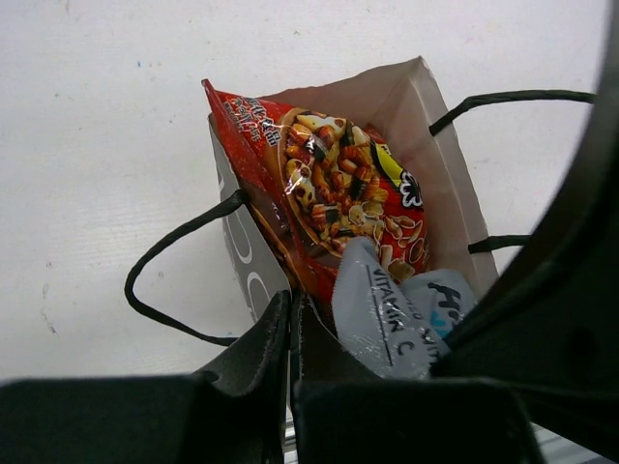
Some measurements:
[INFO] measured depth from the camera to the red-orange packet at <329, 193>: 15 cm
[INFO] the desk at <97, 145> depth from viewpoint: 34 cm
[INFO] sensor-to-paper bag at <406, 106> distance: 18 cm
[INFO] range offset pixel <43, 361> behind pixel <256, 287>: 13 cm
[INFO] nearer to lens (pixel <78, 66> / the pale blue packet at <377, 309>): the pale blue packet at <377, 309>
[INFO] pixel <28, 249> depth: 32 cm
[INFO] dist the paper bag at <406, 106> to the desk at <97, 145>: 29 cm
